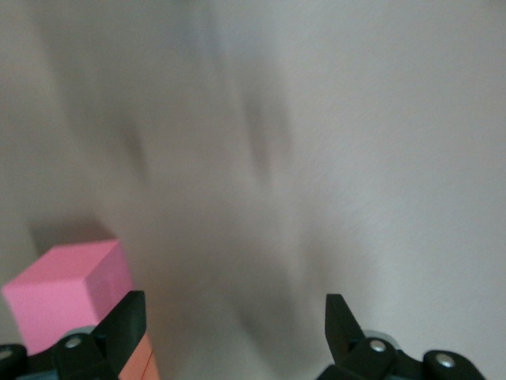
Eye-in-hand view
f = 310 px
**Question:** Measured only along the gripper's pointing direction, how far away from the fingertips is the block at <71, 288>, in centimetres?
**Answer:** Approximately 4.3cm.

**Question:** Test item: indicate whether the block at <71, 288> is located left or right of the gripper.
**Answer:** Left.

